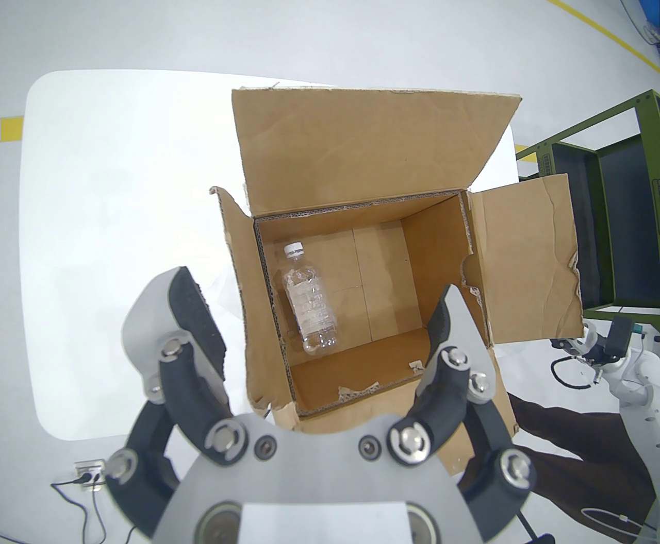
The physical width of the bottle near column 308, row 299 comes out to 6.1 cm.
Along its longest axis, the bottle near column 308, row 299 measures 19.0 cm.
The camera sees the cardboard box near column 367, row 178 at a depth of 27.9 cm.
